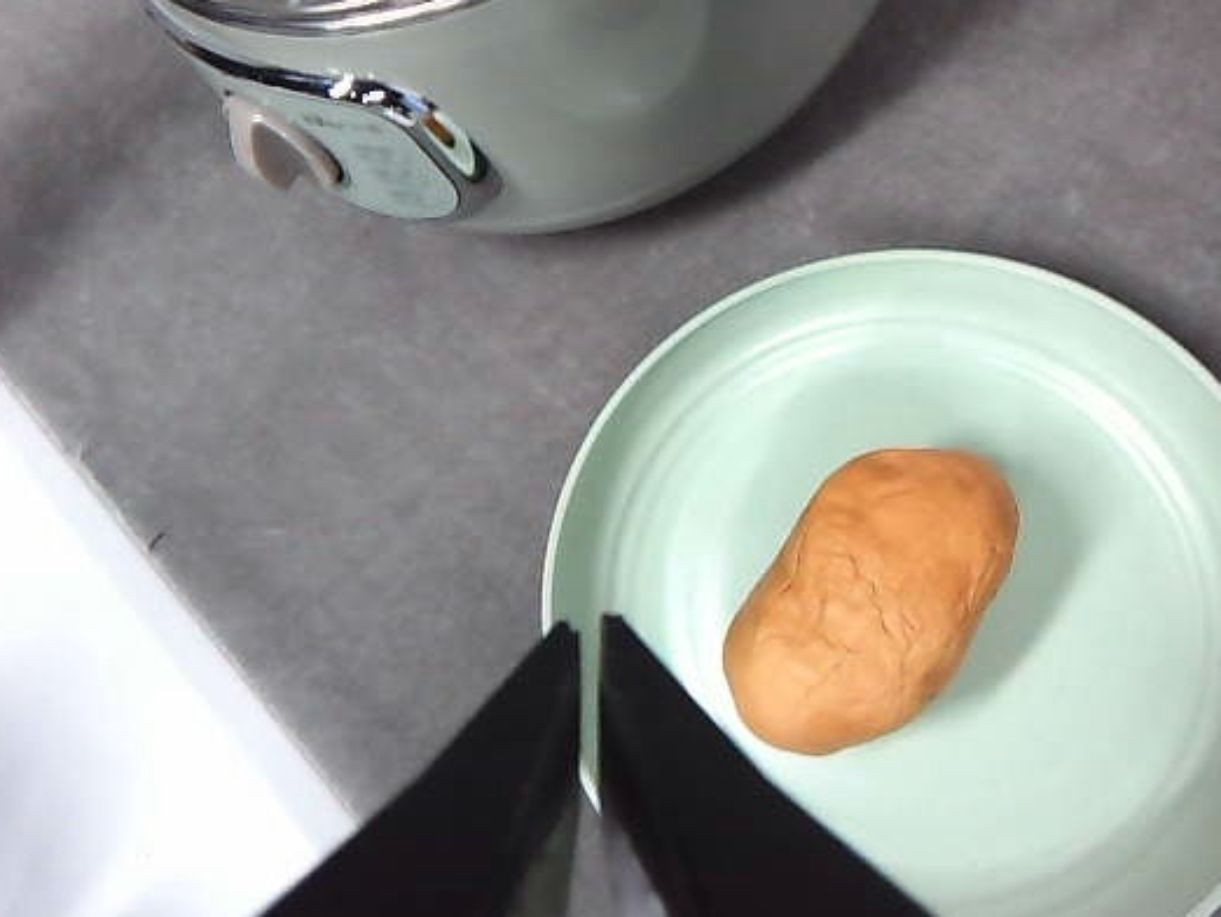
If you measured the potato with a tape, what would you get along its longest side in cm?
Roughly 8.8 cm

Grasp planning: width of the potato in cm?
Roughly 5.0 cm

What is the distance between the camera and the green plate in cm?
Roughly 27.7 cm

